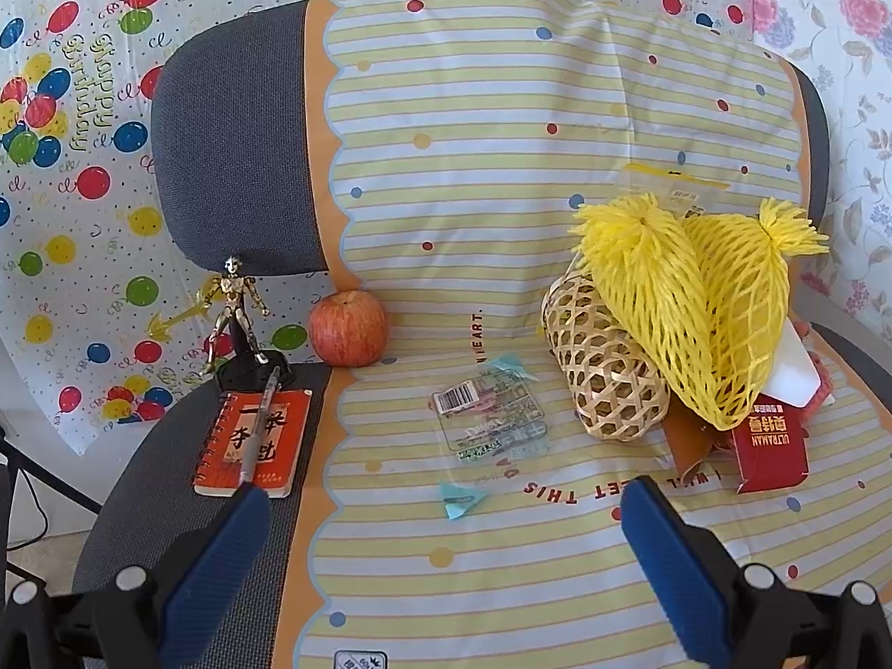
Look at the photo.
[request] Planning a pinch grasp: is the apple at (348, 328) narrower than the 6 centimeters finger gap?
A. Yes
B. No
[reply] B.
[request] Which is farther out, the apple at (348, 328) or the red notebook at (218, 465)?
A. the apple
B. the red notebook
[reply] A.
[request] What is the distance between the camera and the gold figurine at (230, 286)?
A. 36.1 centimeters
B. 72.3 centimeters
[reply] A.
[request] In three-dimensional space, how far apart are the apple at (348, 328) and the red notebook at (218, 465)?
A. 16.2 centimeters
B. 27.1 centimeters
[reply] A.
